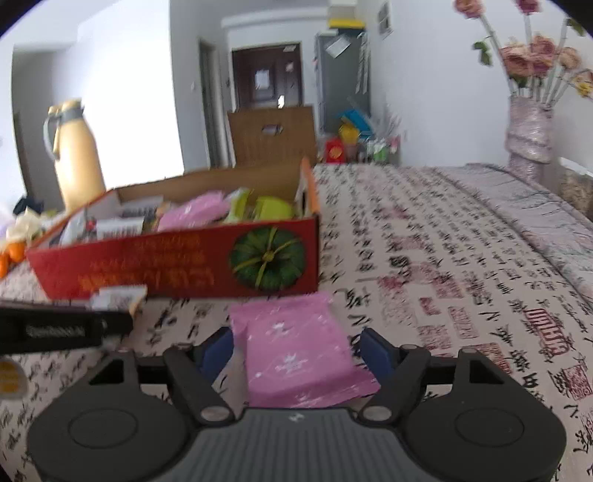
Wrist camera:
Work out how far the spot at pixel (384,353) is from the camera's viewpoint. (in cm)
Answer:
Approx. 10 centimeters
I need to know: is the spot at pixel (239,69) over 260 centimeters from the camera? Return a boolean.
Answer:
True
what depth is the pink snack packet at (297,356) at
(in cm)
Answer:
Approx. 14 centimeters
